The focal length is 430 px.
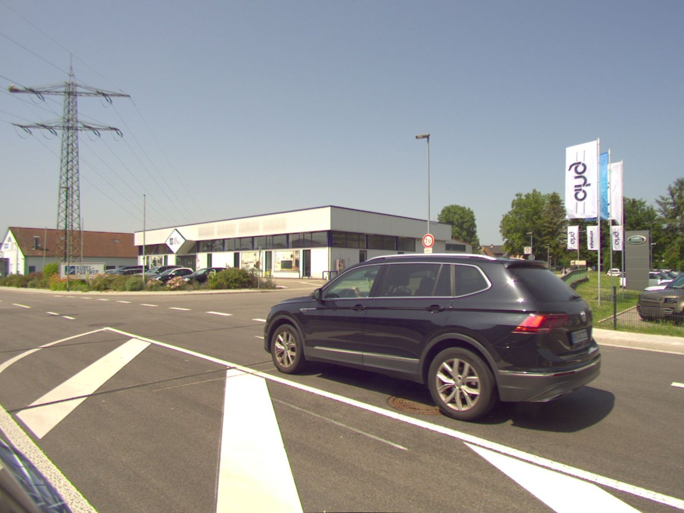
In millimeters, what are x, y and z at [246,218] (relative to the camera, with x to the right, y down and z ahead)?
(-10353, -4052, 47055)

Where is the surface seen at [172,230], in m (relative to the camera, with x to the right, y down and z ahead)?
(-23.05, -3.43, 59.23)

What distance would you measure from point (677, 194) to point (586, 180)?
7171cm

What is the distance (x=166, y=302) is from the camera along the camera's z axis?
752 inches

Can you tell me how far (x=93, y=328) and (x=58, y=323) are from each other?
1.65m

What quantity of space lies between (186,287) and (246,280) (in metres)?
3.90

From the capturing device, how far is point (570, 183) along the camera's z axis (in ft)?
68.1

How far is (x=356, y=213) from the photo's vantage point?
40741 mm

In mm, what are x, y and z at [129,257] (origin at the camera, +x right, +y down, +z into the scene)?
(-37145, 136, 76252)

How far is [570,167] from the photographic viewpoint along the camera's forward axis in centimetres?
2087

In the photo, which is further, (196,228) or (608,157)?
(196,228)

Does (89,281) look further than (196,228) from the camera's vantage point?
No

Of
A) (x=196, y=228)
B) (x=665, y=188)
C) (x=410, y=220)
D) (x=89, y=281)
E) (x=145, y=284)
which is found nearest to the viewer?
(x=145, y=284)

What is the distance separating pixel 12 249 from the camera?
7130 centimetres

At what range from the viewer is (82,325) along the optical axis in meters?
10.8

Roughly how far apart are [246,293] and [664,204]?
80736 millimetres

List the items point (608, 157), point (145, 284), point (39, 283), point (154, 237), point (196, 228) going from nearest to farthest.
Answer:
point (608, 157)
point (145, 284)
point (39, 283)
point (196, 228)
point (154, 237)

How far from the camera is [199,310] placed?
1497 centimetres

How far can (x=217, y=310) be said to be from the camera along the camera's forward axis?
48.8ft

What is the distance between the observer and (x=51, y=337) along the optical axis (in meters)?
8.90

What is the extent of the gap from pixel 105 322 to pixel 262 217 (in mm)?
34176

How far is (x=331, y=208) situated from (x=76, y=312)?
85.6ft

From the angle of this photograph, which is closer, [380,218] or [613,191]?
[613,191]
